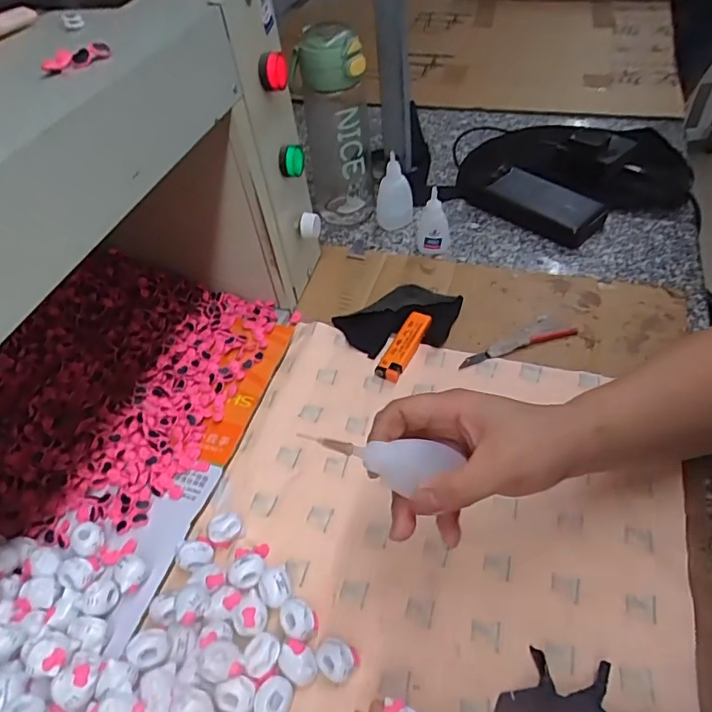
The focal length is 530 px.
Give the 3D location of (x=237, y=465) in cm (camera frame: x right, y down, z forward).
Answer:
(-9.8, 9.0, 43.9)

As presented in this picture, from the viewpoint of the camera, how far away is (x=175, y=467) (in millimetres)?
420

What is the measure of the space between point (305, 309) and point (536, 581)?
327 millimetres

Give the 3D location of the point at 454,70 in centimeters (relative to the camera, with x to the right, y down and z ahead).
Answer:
(16.0, -46.4, 86.3)

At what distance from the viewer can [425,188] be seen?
66.7 cm

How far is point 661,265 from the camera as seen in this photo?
550mm

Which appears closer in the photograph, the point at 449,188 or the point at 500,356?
the point at 500,356

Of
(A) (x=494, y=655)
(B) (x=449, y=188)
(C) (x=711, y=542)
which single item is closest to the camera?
(A) (x=494, y=655)

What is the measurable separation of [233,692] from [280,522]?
0.116 metres

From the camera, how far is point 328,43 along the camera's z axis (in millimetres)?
503

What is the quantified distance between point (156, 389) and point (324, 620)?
243mm

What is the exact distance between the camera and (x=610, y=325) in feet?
1.630

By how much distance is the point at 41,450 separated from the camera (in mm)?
433

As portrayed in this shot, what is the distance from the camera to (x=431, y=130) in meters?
0.779

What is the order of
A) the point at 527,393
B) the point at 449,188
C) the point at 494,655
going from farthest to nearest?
the point at 449,188 > the point at 527,393 > the point at 494,655

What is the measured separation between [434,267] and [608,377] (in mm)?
212

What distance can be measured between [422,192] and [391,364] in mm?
290

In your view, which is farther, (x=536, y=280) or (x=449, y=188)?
(x=449, y=188)

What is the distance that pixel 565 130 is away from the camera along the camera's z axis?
69.4cm

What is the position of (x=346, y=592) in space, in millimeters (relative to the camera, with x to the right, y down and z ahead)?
(-6, 163, 365)

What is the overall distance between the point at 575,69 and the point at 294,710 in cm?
100.4

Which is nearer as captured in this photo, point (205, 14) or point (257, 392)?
point (205, 14)

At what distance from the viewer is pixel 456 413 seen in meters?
0.298
